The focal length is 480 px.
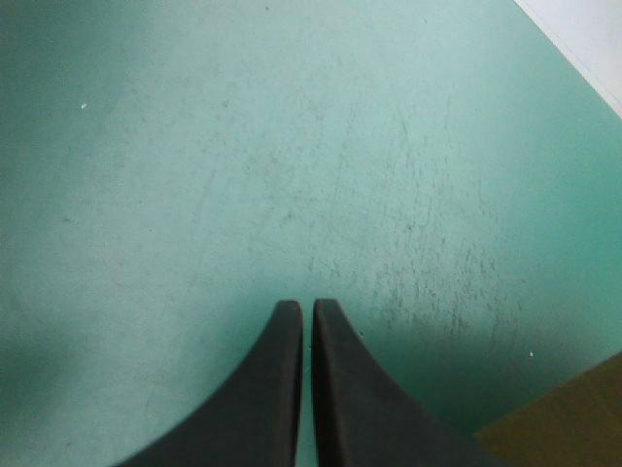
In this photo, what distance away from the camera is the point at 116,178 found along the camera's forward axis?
253 mm

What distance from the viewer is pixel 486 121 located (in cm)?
49.2

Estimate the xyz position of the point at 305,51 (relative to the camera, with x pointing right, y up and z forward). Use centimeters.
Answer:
(-0.1, 11.8, 36.0)

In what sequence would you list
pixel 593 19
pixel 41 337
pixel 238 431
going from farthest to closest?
pixel 593 19
pixel 41 337
pixel 238 431

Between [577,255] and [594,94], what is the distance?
28.0cm

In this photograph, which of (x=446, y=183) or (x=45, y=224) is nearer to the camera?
(x=45, y=224)

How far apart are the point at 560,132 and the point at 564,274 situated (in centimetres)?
18.4

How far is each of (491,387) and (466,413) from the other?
0.129ft

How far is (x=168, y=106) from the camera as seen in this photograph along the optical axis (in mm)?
281

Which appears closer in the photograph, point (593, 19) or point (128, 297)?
point (128, 297)

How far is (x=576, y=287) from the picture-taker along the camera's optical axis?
1.688 ft

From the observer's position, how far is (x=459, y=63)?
487 millimetres

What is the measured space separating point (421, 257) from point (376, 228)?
50mm

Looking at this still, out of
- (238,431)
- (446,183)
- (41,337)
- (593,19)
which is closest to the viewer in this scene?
(238,431)

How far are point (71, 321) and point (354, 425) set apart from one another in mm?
196

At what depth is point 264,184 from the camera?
30.8 centimetres

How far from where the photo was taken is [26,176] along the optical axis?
0.748 feet

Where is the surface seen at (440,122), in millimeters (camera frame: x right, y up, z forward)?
(123, 81, 444)

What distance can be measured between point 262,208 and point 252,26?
0.130 meters

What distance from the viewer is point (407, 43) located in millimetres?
443

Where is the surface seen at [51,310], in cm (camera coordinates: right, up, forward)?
(-11.6, -4.6, 22.1)

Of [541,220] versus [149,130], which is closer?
[149,130]

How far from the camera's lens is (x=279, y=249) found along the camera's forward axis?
30.3 centimetres
